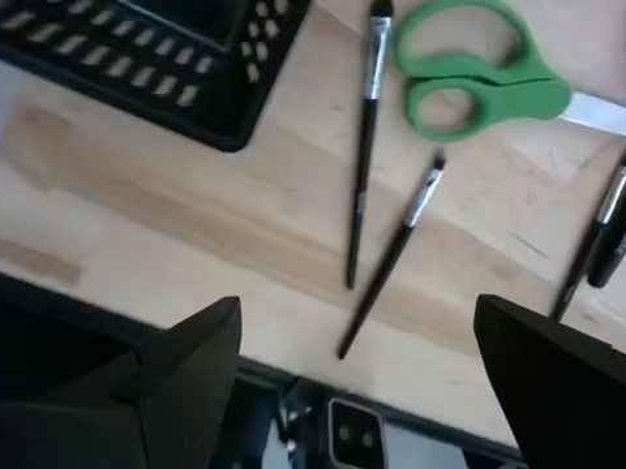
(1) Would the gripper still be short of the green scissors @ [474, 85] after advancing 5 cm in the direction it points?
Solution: Yes.
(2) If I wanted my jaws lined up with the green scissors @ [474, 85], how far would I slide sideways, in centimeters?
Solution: Right 5.0 cm.
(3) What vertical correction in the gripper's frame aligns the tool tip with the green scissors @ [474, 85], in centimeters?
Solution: Up 5.6 cm.
